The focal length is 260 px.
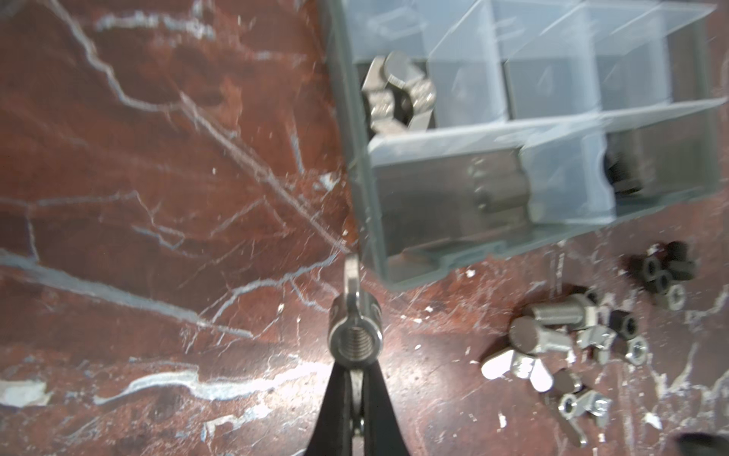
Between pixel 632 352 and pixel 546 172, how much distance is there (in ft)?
0.60

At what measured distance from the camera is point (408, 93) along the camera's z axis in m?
0.16

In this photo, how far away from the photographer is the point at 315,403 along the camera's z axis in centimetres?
16.1

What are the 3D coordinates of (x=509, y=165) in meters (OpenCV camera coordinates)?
(0.117, -0.046, 0.204)

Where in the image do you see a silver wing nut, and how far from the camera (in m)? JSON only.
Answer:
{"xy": [357, 331], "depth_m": 0.080}

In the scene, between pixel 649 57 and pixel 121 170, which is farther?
pixel 649 57

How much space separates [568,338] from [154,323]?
0.29m

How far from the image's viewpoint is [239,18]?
0.496 feet

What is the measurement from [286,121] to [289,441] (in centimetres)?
18.3

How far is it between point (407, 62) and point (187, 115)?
133 mm

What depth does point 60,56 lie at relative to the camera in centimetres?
12.8

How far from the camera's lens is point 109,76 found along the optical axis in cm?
13.3

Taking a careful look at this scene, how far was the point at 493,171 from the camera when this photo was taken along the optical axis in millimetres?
200

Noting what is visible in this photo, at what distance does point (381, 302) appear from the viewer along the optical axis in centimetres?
17.4

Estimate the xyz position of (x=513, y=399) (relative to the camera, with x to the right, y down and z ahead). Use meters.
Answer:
(0.121, 0.130, 0.205)

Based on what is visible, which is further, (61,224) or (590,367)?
(590,367)

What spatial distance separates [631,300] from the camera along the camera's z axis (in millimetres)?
247

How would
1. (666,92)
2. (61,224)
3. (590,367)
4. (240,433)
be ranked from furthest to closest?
(590,367), (666,92), (240,433), (61,224)
